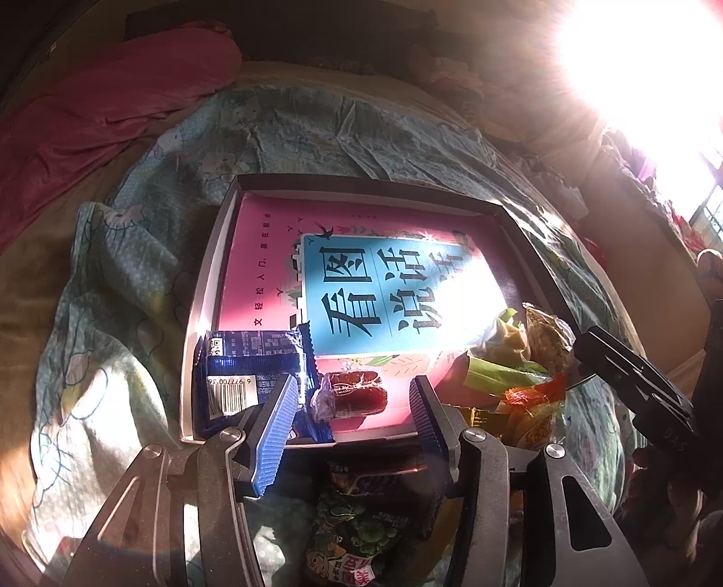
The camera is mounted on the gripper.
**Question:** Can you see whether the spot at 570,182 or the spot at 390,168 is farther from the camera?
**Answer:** Seen from the camera, of the spot at 570,182 and the spot at 390,168 the further one is the spot at 570,182.

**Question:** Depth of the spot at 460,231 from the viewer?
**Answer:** Seen from the camera, the spot at 460,231 lies at a depth of 280 millimetres.

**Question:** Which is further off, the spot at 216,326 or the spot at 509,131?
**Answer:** Of the spot at 216,326 and the spot at 509,131, the more remote from the camera is the spot at 509,131.

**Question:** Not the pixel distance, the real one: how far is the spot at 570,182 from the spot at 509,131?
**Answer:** The spot at 570,182 and the spot at 509,131 are 469 millimetres apart.

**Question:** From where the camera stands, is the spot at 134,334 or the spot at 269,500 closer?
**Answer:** Comparing the spot at 134,334 and the spot at 269,500, the smaller distance from the camera belongs to the spot at 269,500.

